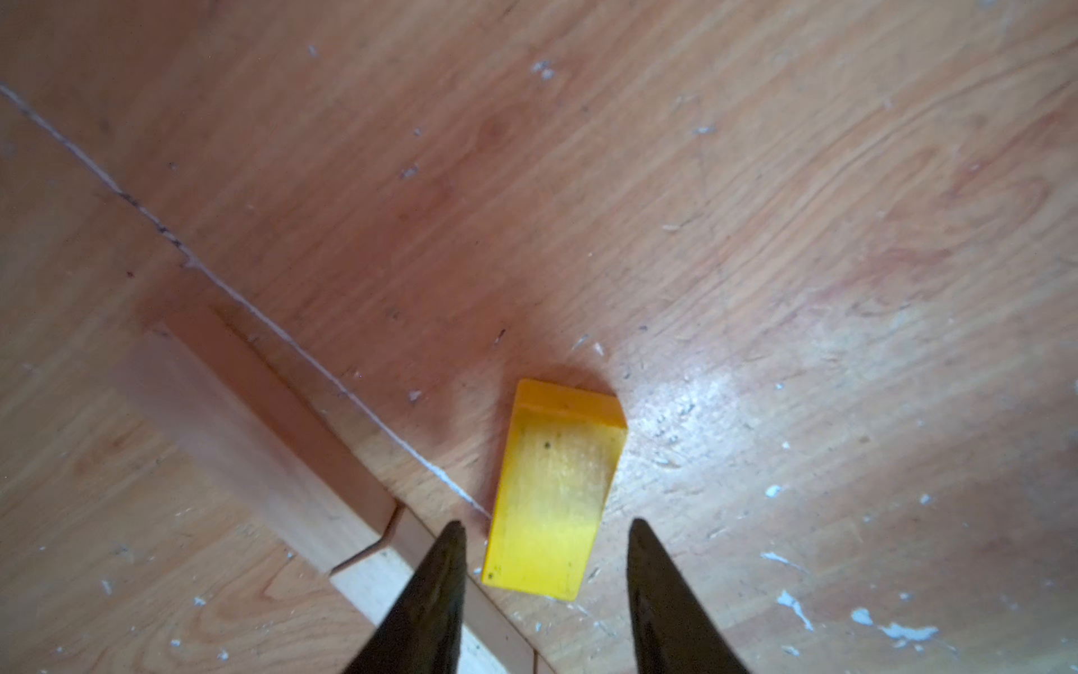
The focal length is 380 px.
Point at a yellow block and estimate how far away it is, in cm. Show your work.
Location: (555, 491)
Edges: (535, 594), (576, 388)
Size in the image = √((576 − 535)² + (594 − 388)²) = 210 px
Real size ≈ 6.0 cm
Distance = focal length × real size ÷ size in the image = 380 × 6.0 ÷ 210 = 10.9 cm
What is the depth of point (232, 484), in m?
0.103
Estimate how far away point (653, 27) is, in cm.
7.9
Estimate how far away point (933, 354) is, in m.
0.100
